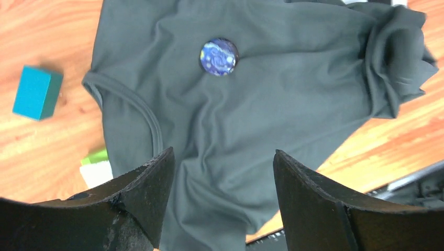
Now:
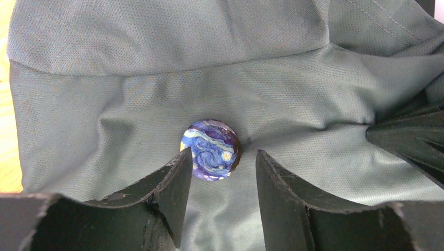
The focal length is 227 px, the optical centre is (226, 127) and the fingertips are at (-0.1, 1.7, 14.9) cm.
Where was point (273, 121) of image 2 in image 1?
[261, 43]
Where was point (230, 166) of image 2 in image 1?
[231, 66]
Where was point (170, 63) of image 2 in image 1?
out of view
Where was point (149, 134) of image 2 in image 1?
[182, 43]
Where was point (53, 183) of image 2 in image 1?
[114, 64]
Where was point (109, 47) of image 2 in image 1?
out of view
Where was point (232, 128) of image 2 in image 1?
[235, 44]
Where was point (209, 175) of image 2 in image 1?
[217, 71]
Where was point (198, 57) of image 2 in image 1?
out of view
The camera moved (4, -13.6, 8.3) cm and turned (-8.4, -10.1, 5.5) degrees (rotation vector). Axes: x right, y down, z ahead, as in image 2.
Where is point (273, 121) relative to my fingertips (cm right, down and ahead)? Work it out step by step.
Same point in image 1: (261, 43)
Lens distortion: small
Corrected for the turn = (261, 43) rotated by (8.4, 10.1, -5.5) degrees = (297, -8)
Parallax in y = -8 - 121 = -129 px
Pixels from centre = -8 - 127 = -135 px
Depth = (focal length * move down - pixels from centre * move ahead) / parallax = (227 * (-13.6) - (-135) * 8.3) / (-129) = (-3087.2 - (-1120.5)) / (-129) = -1966.7 / (-129) = 15.2 cm
Right of the camera = (x - centre x) * depth / focal length = (273 - 226) * 15.2 / 227 = 3.1 cm
Down from the camera = (y - centre y) * depth / focal length = (121 - 127) * 15.2 / 227 = -0.4 cm
From the fingertips = (right, down, depth) - fingertips = (3.1, -0.4, 15.2) - (-0.1, 1.7, 14.9) = (3.2, -2.1, 0.3) cm
Is that point where the fingertips would close? no
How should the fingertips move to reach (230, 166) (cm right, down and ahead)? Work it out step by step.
Same point in image 1: (231, 66)
Lens distortion: small
Corrected for the turn = (231, 66) rotated by (8.4, 10.1, -5.5) degrees = (265, 25)
Parallax in y = 25 - 166 = -141 px
Pixels from centre = 25 - 127 = -102 px
Depth = (focal length * move down - pixels from centre * move ahead) / parallax = (227 * (-13.6) - (-102) * 8.3) / (-141) = (-3087.2 - (-846.6)) / (-141) = -2240.6 / (-141) = 15.9 cm
Right of the camera = (x - centre x) * depth / focal length = (230 - 226) * 15.9 / 227 = 0.3 cm
Down from the camera = (y - centre y) * depth / focal length = (166 - 127) * 15.9 / 227 = 2.7 cm
From the fingertips = (right, down, depth) - fingertips = (0.3, 2.7, 15.9) - (-0.1, 1.7, 14.9) = (0.4, 1.0, 1.0) cm
Is that point where the fingertips would close? maybe
